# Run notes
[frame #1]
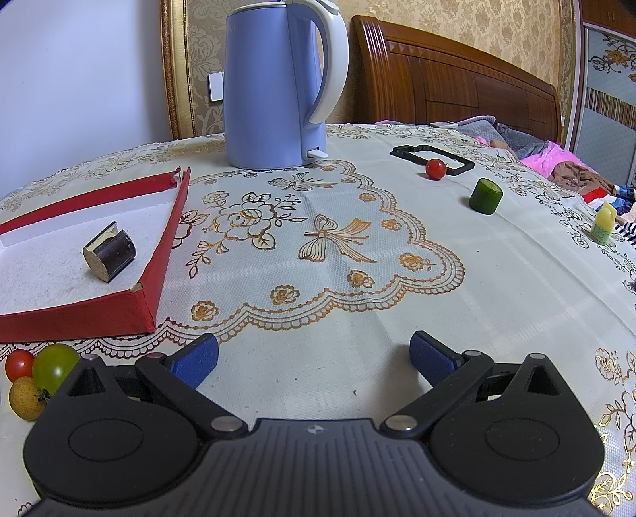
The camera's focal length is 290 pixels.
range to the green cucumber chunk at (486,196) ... 26.8 cm.
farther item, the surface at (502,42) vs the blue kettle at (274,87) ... The surface at (502,42).
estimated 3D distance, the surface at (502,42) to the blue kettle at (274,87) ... 167.9 cm.
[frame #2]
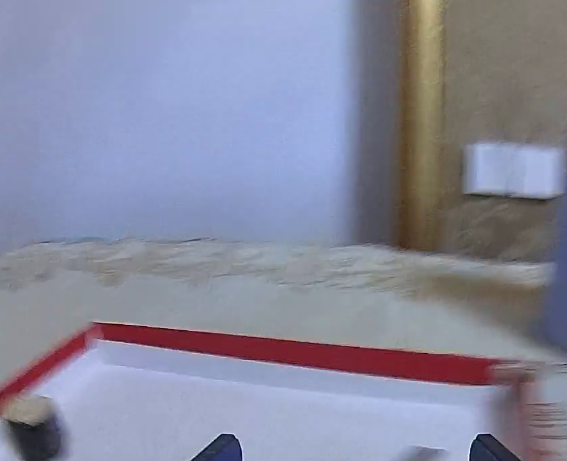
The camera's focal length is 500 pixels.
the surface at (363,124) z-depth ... 94.5 cm.
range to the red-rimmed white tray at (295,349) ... 32.4 cm.
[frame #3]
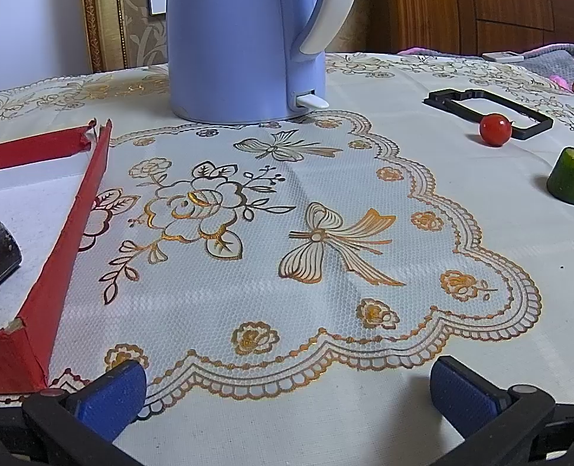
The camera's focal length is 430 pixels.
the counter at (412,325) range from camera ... 17.2 cm.
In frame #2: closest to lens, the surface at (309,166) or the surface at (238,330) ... The surface at (238,330).
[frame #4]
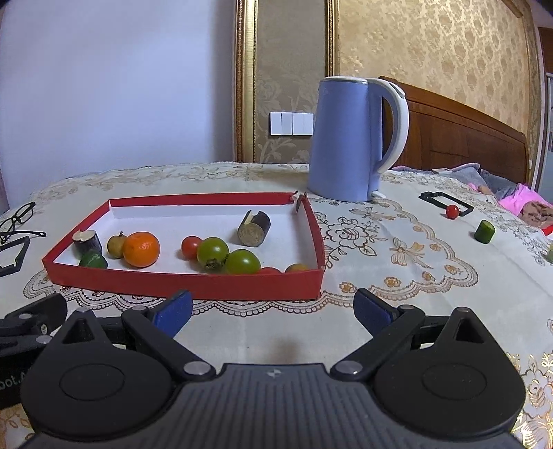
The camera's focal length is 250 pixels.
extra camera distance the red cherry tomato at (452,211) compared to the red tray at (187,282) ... 18.3 cm.
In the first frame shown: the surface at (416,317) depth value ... 16.9 cm.
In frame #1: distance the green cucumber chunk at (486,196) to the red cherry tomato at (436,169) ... 8.9 cm.
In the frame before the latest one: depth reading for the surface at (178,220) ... 23.8 cm.
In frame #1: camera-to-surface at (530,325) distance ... 15.6 cm.
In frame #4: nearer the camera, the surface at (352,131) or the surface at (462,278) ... The surface at (462,278).
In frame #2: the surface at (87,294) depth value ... 54.0 cm.
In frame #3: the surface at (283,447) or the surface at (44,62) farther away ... The surface at (44,62).
